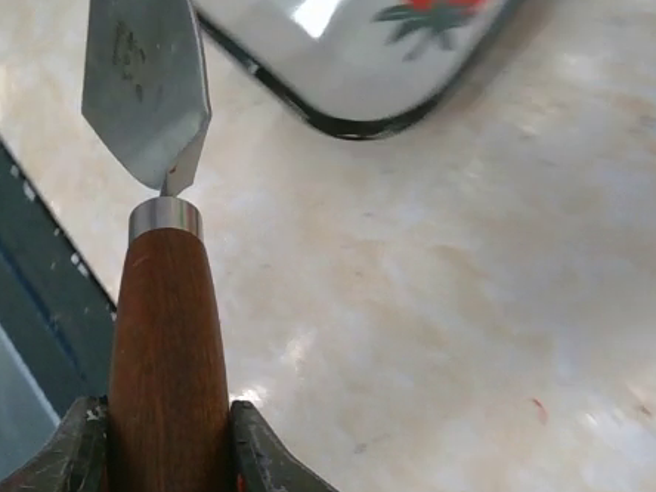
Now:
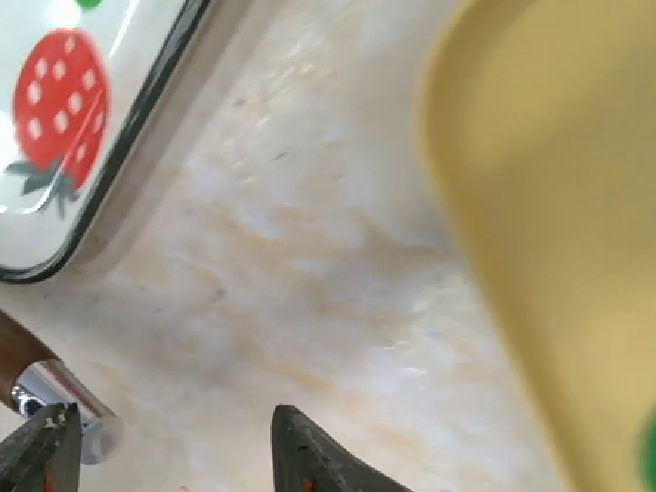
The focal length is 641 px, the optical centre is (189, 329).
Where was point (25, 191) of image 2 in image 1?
[393, 39]
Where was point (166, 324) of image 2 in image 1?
[553, 180]
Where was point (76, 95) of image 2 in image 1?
out of view
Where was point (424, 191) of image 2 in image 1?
out of view
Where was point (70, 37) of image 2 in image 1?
out of view
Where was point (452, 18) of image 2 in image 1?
out of view
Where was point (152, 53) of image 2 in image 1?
out of view
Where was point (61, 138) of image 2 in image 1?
out of view
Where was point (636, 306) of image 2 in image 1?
out of view
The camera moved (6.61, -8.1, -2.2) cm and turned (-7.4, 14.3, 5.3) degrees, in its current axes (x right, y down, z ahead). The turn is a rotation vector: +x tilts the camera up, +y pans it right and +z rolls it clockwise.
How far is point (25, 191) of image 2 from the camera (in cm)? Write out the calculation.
Match in image 1: (393, 39)
Lens distortion: small
Without the rotation = (393, 39) rotated by (7.4, -14.3, -5.3) degrees = (203, -64)
Shift in y = -64 - 191 = -255 px
Pixels from centre = -64 - 329 = -393 px
Depth = (focal length × move down - pixels from centre × move ahead) / shift = (641 × (-8.1) - (-393) × (-2.2)) / (-255) = (-5192.1 - 864.6) / (-255) = -6056.7 / (-255) = 23.8 cm
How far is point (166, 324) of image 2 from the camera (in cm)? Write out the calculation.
Match in image 1: (553, 180)
Lens distortion: small
Without the rotation = (553, 180) rotated by (7.4, -14.3, -5.3) degrees = (357, 84)
Shift in y = 84 - 324 = -240 px
Pixels from centre = 84 - 329 = -245 px
Depth = (focal length × move down - pixels from centre × move ahead) / shift = (641 × (-8.1) - (-245) × (-2.2)) / (-240) = (-5192.1 - 539) / (-240) = -5731.1 / (-240) = 23.9 cm
